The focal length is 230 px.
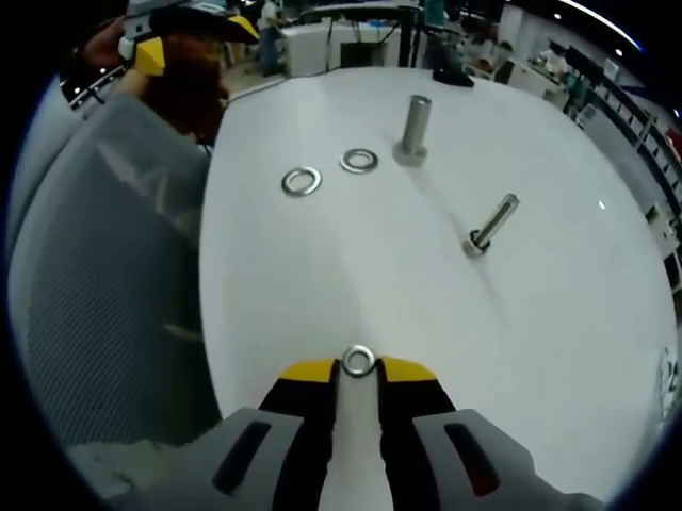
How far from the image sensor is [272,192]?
0.185m

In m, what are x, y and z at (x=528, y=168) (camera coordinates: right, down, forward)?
(0.237, -0.121, 0.211)

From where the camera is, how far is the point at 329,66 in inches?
14.26

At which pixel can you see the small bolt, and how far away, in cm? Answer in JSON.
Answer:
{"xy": [492, 223], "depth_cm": 12.3}

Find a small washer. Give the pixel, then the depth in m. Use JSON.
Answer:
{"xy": [357, 361], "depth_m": 0.124}

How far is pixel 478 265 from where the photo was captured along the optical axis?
0.491 feet

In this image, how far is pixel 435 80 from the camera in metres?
0.344

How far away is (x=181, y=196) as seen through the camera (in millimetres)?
189

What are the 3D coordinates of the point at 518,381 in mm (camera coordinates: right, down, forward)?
(119, 86, 108)

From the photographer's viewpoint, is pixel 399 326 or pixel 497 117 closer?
pixel 399 326

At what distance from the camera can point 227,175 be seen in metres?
0.201

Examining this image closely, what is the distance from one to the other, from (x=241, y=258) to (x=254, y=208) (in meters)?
0.048

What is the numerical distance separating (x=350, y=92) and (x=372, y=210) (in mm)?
257

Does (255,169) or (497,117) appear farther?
(497,117)

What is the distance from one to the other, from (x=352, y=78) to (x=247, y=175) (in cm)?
31.0

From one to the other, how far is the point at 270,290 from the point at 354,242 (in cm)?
6.7

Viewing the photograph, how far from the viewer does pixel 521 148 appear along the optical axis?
233 mm

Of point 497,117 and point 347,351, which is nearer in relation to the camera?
point 347,351

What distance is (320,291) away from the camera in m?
0.144
